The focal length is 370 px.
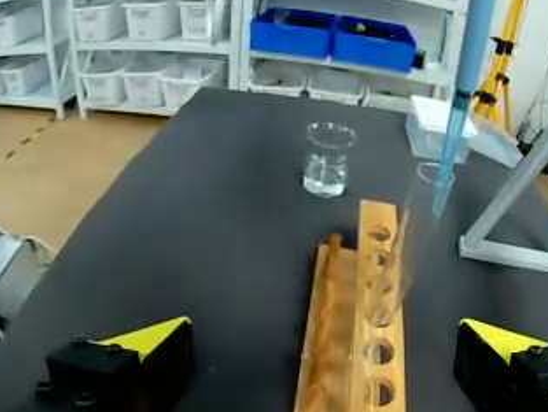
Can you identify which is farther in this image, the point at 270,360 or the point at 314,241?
the point at 314,241

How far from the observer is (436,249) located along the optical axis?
421mm

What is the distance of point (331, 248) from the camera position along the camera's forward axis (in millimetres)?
332

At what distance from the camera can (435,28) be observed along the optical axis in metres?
2.019

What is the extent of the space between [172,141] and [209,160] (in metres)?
0.092

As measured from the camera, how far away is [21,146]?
2.037 metres

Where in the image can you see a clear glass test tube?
[408,232]

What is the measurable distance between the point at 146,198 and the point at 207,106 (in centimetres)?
30.3

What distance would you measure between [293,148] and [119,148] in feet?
5.658

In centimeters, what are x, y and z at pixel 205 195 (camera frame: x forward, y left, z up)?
(48.9, 9.2, 1.4)

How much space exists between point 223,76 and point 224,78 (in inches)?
0.64

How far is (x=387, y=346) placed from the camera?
0.231 metres

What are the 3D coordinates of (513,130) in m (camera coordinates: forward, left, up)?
(2.246, -1.732, 0.549)

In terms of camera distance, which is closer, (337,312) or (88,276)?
(337,312)

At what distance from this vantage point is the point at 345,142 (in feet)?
1.566

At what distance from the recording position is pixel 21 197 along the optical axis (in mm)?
1643

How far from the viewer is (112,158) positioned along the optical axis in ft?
6.377

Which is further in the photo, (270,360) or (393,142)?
(393,142)
